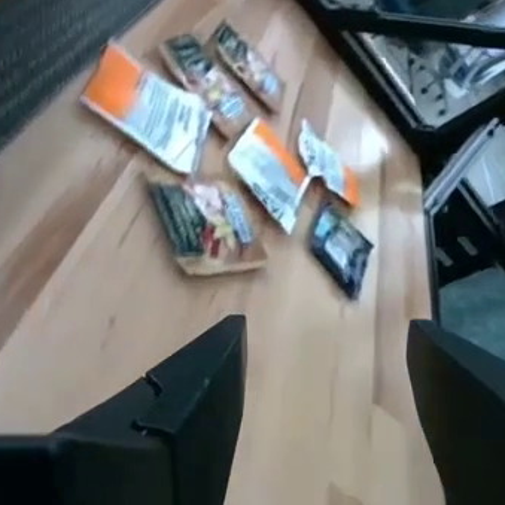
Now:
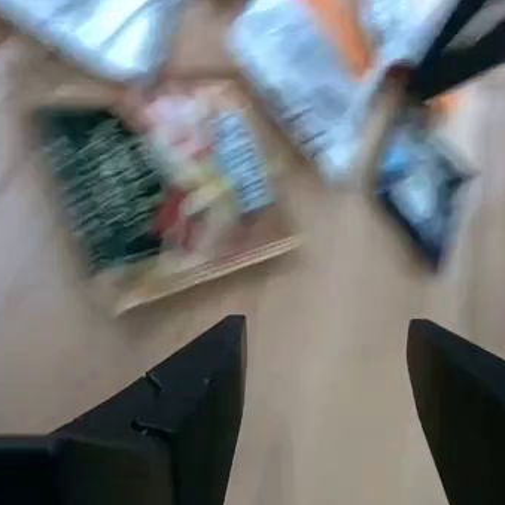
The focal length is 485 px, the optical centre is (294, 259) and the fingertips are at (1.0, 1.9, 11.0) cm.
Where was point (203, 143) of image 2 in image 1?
[218, 207]
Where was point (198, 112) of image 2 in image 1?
[216, 192]
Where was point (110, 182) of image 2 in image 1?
[182, 218]
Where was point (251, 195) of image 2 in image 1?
[242, 235]
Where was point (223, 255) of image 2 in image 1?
[231, 262]
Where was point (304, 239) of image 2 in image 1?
[270, 263]
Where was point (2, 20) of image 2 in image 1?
[136, 144]
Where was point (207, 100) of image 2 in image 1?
[219, 188]
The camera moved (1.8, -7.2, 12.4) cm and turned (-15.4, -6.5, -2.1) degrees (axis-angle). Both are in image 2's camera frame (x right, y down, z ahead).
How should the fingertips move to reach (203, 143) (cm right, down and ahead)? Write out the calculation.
Match in image 1: (218, 207)
Lens distortion: small
With the camera's turn undone = (218, 207) rotated by (15.4, 6.5, 2.1) degrees = (275, 67)
Shift in y = 67 - 143 = -76 px
Pixels from centre = 67 - 259 = -192 px
Depth = (focal length × move down - pixels from centre × move ahead) / shift = (485 × (-7.2) - (-192) × 12.4) / (-76) = (-3492 - (-2380.8)) / (-76) = -1111.2 / (-76) = 14.6 cm
Right of the camera = (x - centre x) × depth / focal length = (203 - 294) × 14.6 / 485 = -2.7 cm
Down from the camera = (y - centre y) × depth / focal length = (143 - 259) × 14.6 / 485 = -3.5 cm
Offset = (right, down, depth) - fingertips = (-2.7, -3.5, 14.6) - (1.0, 1.9, 11.0) = (-3.7, -5.4, 3.6) cm
Would closing now pinch that exact spot? no
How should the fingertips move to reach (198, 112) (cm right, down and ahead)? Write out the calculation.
Match in image 1: (216, 192)
Lens distortion: small
With the camera's turn undone = (216, 192) rotated by (15.4, 6.5, 2.1) degrees = (273, 50)
Shift in x = 273 - 198 = 75 px
Pixels from centre = 273 - 294 = -21 px
Depth = (focal length × move right - pixels from centre × move ahead) / shift = (485 × 1.8 - (-21) × 12.4) / 75 = (873 - (-260.4)) / 75 = 1133.4 / 75 = 15.1 cm
Right of the camera = (x - centre x) × depth / focal length = (198 - 294) × 15.1 / 485 = -3.0 cm
Down from the camera = (y - centre y) × depth / focal length = (112 - 259) × 15.1 / 485 = -4.6 cm
Offset = (right, down, depth) - fingertips = (-3.0, -4.6, 15.1) - (1.0, 1.9, 11.0) = (-4.0, -6.5, 4.1) cm
Would closing now pinch that exact spot? no
